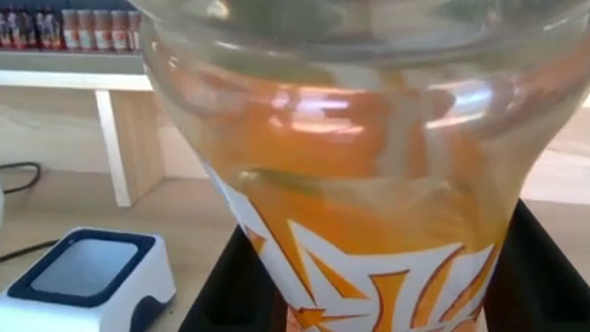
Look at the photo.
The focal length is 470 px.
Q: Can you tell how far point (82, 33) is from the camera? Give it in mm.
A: Approximately 2284 mm.
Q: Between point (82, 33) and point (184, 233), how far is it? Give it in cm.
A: Approximately 208 cm.
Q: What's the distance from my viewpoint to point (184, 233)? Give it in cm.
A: Approximately 50 cm.
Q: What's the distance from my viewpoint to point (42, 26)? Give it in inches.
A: Approximately 92 in.
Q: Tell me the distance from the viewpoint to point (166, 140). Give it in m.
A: Approximately 0.62 m.
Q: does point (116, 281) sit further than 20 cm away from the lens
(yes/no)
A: Yes.
